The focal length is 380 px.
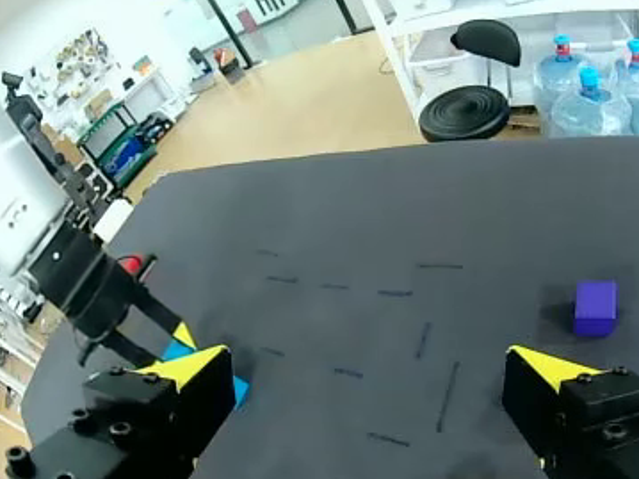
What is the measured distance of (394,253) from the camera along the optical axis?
0.369 metres

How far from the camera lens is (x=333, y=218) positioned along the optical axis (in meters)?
0.450

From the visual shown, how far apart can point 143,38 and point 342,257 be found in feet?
15.418

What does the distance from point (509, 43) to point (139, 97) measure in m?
4.312

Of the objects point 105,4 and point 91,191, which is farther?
point 105,4

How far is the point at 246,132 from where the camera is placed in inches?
110.80

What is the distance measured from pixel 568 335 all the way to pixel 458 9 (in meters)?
1.353

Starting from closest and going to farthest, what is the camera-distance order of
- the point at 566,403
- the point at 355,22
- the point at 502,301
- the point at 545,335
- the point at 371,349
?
the point at 566,403 < the point at 545,335 < the point at 502,301 < the point at 371,349 < the point at 355,22

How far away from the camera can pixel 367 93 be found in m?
2.293

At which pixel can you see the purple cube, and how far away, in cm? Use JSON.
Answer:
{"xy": [597, 307], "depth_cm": 20.4}

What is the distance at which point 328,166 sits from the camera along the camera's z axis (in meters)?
0.531

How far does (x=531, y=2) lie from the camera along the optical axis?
96.5 cm

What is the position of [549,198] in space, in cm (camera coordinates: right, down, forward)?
(21.7, -3.8, 31.0)

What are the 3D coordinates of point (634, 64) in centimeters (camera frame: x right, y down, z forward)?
(94.0, -53.6, 75.4)

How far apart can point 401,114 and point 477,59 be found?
2.247 feet

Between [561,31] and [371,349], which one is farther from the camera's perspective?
[561,31]

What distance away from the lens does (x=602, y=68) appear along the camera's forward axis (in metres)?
0.845

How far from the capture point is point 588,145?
1.051 feet
